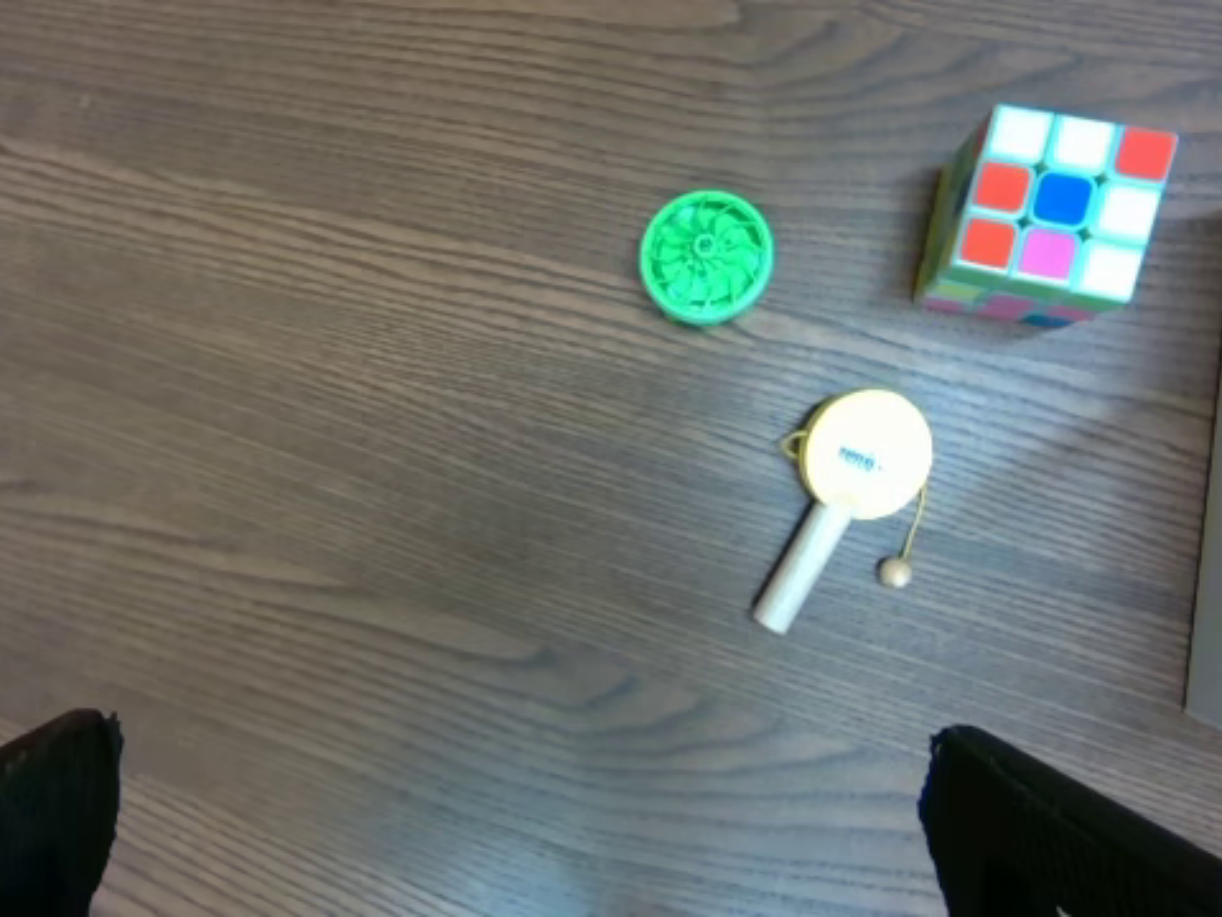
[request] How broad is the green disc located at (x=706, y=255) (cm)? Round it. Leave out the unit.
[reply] 5
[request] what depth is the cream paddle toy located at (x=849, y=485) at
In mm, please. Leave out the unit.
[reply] 316
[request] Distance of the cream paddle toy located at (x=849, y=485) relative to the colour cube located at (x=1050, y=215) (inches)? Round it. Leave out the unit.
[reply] 4
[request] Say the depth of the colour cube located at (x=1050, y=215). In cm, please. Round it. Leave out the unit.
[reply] 27
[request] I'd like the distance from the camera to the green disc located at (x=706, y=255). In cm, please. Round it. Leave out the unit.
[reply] 32
